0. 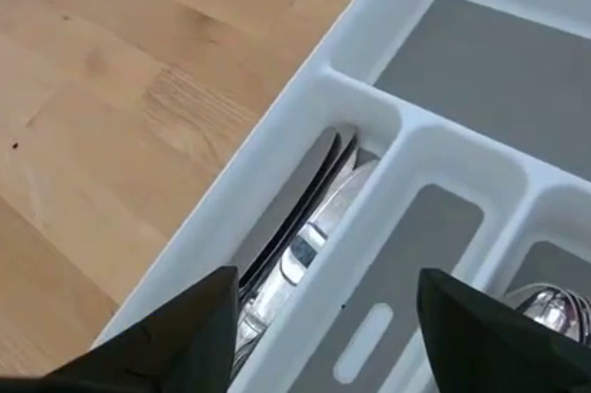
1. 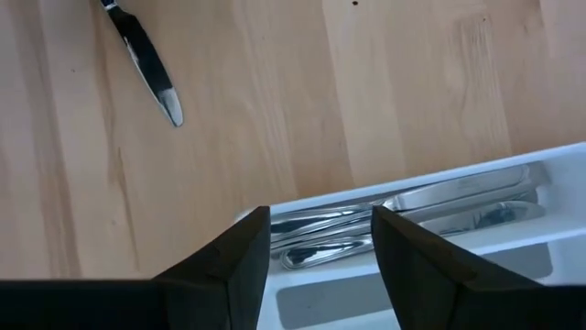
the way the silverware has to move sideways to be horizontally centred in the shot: right.
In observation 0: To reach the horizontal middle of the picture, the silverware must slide left.
